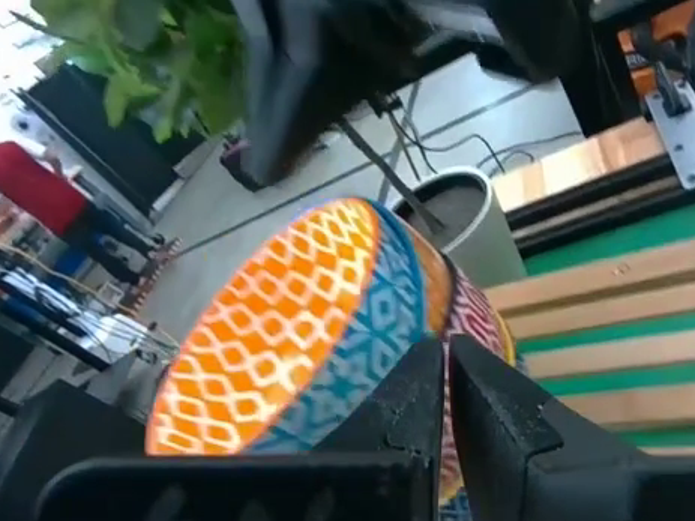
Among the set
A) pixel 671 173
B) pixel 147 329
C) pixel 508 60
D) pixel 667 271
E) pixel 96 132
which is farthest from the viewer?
pixel 96 132

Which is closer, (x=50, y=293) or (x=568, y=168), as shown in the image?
(x=568, y=168)

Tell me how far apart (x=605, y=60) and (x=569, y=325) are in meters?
0.680

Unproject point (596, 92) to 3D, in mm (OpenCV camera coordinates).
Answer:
(415, -281, 770)

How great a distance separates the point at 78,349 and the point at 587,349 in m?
3.381

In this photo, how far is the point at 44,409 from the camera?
207.5cm

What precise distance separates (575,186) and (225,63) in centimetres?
41.6

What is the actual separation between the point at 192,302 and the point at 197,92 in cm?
322.3

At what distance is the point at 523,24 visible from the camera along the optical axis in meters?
0.132

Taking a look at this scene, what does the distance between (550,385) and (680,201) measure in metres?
0.329

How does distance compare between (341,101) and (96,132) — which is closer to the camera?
(341,101)

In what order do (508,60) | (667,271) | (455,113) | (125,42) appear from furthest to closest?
(455,113) > (125,42) > (667,271) > (508,60)

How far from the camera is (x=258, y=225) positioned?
3561 millimetres

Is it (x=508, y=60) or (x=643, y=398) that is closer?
(x=508, y=60)

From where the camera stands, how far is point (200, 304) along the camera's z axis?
10.761ft

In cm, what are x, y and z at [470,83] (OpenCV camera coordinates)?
(77.8, -111.3, 299.8)

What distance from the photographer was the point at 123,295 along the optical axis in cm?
387.5

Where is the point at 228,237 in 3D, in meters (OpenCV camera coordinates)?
(-0.874, -0.168, 3.767)

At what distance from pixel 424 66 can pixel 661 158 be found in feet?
1.371

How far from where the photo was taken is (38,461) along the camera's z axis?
1922mm

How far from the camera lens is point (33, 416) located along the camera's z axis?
2.070 m

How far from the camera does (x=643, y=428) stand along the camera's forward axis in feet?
0.640

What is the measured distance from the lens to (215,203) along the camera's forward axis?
4.566 meters
